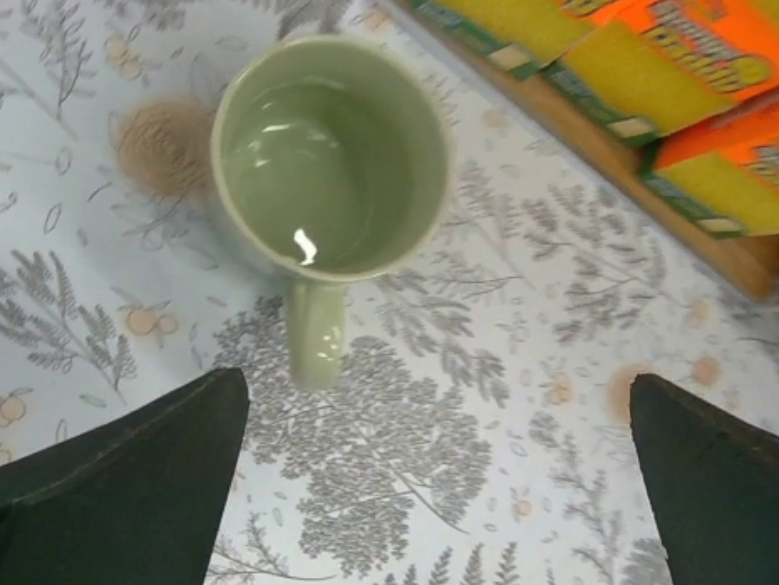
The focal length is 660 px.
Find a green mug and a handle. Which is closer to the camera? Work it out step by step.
Green mug: at (330, 151), depth ≈ 31.6 cm
Handle: at (315, 304), depth ≈ 24.0 cm
Depths: 24.0 < 31.6
Closer: handle
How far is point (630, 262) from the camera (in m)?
0.384
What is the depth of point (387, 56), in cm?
24.0
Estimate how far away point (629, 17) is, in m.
0.282
